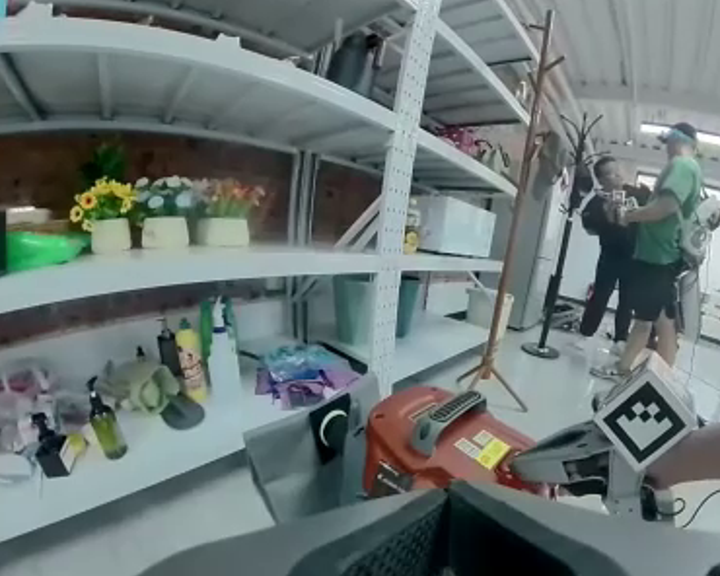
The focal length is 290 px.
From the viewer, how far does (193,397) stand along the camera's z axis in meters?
0.816

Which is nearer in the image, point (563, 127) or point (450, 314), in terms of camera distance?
point (450, 314)

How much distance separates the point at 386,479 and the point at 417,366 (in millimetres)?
874

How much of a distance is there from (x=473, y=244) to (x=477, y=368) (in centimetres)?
64.6

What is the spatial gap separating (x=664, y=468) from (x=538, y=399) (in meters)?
1.230

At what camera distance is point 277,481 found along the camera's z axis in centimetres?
40.2

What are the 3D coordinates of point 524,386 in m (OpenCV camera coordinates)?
(0.842, 0.501, 1.299)

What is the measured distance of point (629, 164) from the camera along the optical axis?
3598 millimetres

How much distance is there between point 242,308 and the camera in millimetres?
1304

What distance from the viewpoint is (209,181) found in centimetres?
93.0

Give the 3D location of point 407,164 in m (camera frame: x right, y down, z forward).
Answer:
(0.135, -0.394, 0.921)

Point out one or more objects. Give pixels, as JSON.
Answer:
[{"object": "vacuum", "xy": [444, 431]}]

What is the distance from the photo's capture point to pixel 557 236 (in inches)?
93.10

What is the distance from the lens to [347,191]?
5.204 feet

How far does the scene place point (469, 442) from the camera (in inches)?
12.83

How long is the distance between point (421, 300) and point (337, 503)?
172.0 cm

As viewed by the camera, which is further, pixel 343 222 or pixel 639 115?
pixel 639 115

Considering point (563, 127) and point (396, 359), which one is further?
point (563, 127)
